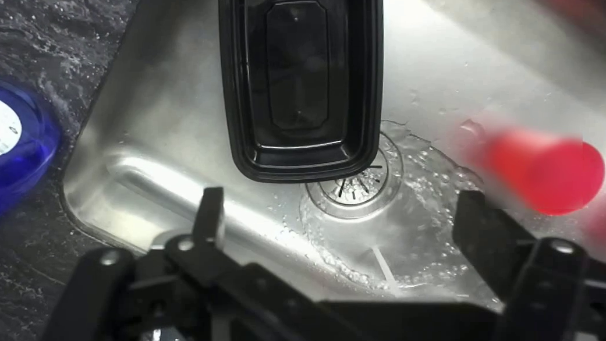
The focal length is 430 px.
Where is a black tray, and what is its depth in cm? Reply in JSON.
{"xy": [301, 0], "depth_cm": 43.2}
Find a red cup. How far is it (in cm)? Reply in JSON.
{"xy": [550, 167], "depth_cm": 40.5}
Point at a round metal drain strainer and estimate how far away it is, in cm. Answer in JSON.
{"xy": [353, 196], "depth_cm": 50.8}
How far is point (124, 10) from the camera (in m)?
0.303
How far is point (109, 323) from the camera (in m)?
0.087
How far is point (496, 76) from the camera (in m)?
0.458
